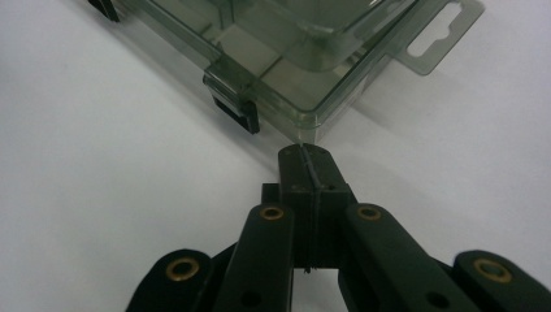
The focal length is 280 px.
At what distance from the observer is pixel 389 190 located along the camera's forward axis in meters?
0.13

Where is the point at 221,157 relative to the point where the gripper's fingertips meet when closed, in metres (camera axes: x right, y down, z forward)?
(-0.035, -0.005, 0.027)

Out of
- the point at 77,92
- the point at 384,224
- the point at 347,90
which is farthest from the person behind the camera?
the point at 77,92

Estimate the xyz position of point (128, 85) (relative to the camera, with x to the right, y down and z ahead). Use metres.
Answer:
(-0.083, -0.040, 0.159)

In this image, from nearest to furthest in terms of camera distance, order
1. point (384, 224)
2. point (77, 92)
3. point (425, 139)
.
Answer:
1. point (384, 224)
2. point (425, 139)
3. point (77, 92)

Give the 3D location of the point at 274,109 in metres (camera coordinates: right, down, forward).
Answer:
(0.000, -0.018, 0.109)

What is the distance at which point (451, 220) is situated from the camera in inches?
4.72

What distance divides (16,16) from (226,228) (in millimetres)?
204

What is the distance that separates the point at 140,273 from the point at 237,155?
68mm

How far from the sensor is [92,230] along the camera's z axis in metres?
0.13

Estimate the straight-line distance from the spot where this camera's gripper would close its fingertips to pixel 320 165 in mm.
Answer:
22

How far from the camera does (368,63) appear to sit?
4.04 inches

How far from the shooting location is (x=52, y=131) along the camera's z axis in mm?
154

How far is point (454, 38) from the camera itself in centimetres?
10.8

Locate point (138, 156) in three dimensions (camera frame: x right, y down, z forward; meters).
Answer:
(-0.070, 0.001, 0.144)

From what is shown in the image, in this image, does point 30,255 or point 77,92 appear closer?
point 30,255

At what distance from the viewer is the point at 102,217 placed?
135mm

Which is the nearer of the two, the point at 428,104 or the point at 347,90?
the point at 347,90

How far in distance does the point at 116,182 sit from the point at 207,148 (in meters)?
0.05

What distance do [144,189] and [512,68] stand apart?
0.19m

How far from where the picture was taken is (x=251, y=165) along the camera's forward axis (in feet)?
0.45

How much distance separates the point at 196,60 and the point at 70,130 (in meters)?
0.08

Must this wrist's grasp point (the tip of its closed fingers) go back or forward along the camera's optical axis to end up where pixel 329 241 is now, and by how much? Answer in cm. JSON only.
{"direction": "back", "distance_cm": 3.3}

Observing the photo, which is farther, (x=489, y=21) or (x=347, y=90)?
(x=489, y=21)

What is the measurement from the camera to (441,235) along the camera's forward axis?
4.66 inches

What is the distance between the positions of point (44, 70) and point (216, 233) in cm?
14.7

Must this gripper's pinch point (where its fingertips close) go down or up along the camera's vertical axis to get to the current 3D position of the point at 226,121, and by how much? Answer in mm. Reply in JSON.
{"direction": "up", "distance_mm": 24}
